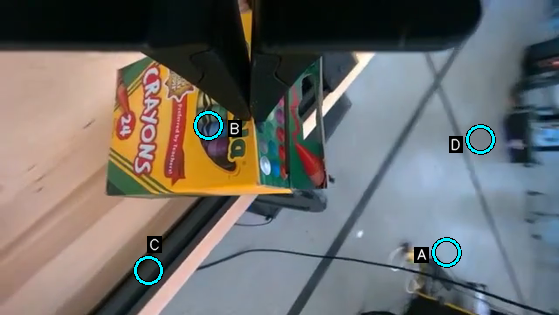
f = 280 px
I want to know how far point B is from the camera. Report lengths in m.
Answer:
0.12 m.
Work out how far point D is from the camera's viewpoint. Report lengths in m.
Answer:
2.85 m.
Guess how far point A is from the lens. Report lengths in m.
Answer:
2.37 m.
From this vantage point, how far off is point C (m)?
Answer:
0.20 m.
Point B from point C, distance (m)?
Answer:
0.14 m.
